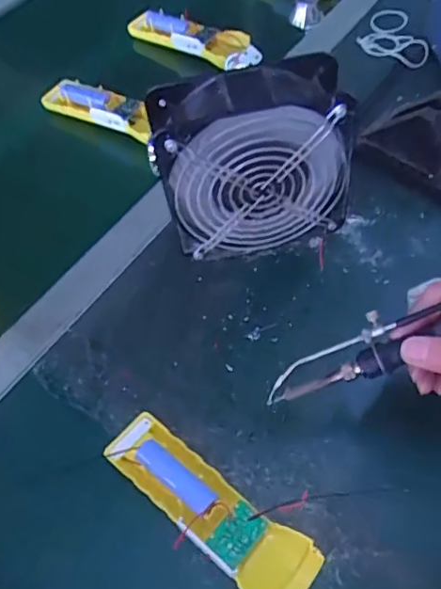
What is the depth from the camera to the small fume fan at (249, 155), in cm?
45.1
